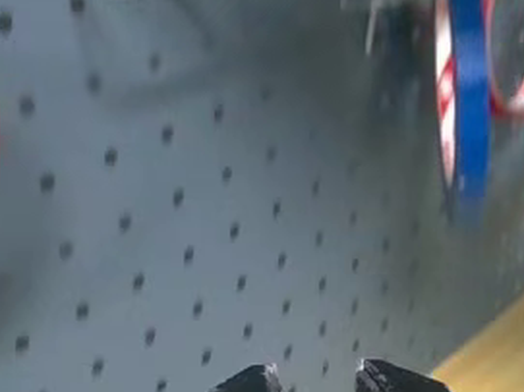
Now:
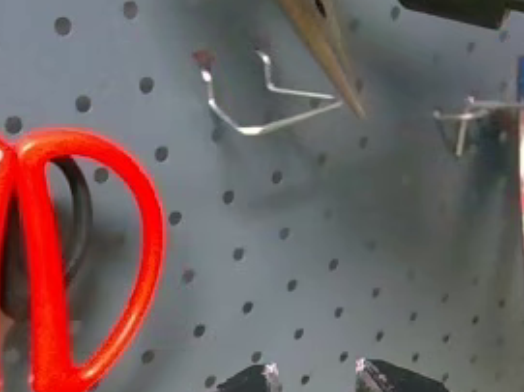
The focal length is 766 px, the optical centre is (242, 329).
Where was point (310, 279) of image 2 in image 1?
[200, 190]
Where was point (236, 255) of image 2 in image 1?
[109, 158]
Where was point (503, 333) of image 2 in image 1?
[416, 258]
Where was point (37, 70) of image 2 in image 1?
out of view
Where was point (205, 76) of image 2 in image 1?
out of view
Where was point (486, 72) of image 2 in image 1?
out of view
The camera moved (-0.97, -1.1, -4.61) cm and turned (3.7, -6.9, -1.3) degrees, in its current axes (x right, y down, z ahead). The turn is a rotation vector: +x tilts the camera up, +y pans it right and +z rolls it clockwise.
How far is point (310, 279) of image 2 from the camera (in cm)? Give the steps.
Same point in image 1: (200, 190)
Lens distortion: small
With the camera's turn undone = (200, 190) rotated by (-3.7, 6.9, 1.3) degrees = (295, 241)
Parallax in y = 241 - 279 = -38 px
Pixels from centre = 241 - 329 = -88 px
Depth = (focal length * move down - pixels from centre * move ahead) / parallax = (766 * (-1.1) - (-88) * (-4.61)) / (-38) = (-842.6 - 405.68) / (-38) = -1248.28 / (-38) = 32.8 cm
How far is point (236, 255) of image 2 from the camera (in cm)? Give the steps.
Same point in image 1: (109, 158)
Lens distortion: small
With the camera's turn undone = (109, 158) rotated by (-3.7, 6.9, 1.3) degrees = (207, 209)
Parallax in y = 209 - 255 = -46 px
Pixels from centre = 209 - 329 = -120 px
Depth = (focal length * move down - pixels from centre * move ahead) / parallax = (766 * (-1.1) - (-120) * (-4.61)) / (-46) = (-842.6 - 553.2) / (-46) = -1395.8 / (-46) = 30.3 cm
